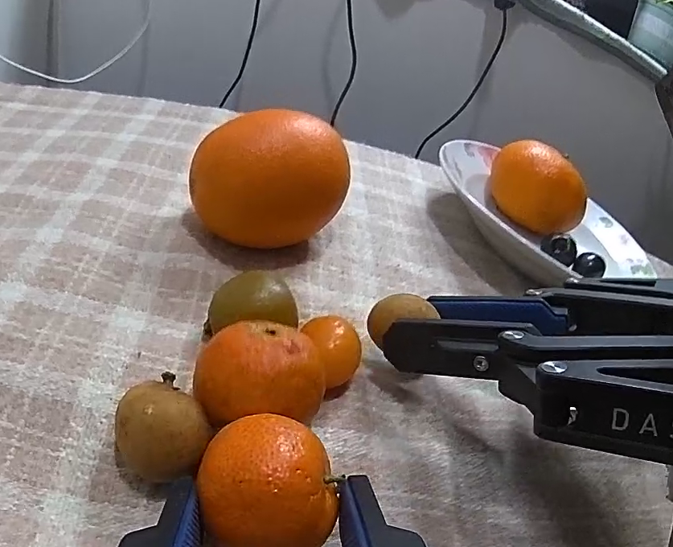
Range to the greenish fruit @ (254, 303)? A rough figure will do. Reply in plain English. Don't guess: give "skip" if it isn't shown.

Close to 164 millimeters.

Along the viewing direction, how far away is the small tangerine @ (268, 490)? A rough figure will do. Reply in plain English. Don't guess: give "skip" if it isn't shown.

About 95 millimeters from the camera.

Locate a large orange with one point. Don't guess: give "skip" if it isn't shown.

(270, 178)

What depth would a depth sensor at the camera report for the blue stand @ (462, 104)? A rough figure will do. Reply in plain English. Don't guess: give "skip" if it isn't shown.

skip

